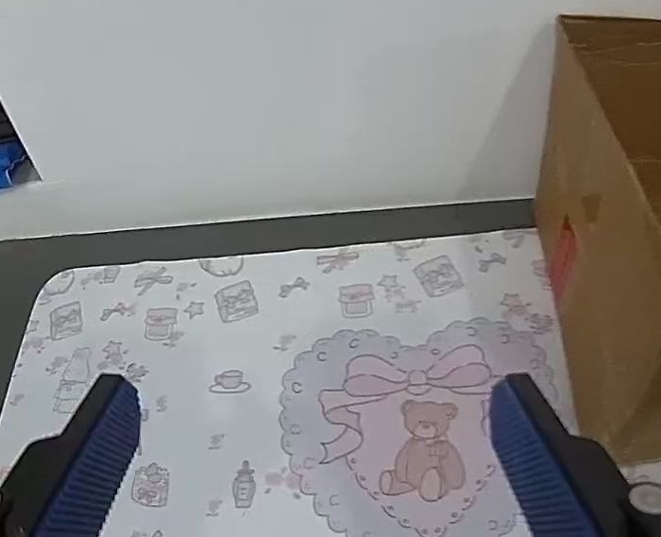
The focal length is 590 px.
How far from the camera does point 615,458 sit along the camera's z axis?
0.377 m

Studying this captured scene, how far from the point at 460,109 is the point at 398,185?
0.109m

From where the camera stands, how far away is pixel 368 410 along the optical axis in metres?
0.468

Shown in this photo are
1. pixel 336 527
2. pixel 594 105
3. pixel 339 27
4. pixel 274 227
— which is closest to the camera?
pixel 594 105

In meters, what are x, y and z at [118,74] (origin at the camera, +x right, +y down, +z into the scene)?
(-0.187, -0.169, 0.471)

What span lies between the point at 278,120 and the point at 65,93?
20.3 centimetres

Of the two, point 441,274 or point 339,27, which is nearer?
point 339,27

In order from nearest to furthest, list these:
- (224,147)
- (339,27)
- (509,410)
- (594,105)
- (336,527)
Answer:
(509,410) < (594,105) < (336,527) < (339,27) < (224,147)

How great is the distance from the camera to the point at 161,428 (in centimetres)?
47.3

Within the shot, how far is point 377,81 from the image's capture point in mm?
485

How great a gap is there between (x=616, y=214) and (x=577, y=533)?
0.301 metres

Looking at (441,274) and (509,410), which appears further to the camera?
(441,274)

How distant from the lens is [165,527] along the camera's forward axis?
0.417 meters

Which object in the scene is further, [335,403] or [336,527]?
[335,403]

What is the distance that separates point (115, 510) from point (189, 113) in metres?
0.355

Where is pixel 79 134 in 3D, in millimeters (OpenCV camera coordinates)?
(-246, -129, 522)

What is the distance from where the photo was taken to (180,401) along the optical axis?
1.604 feet

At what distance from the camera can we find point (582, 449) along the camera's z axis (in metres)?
0.088

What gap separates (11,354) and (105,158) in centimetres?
22.7

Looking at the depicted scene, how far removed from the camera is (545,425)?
9.6 centimetres

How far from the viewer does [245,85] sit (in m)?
0.485

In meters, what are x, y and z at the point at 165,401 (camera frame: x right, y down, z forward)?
(-0.144, 0.119, 0.491)

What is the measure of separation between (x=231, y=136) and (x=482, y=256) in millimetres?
266
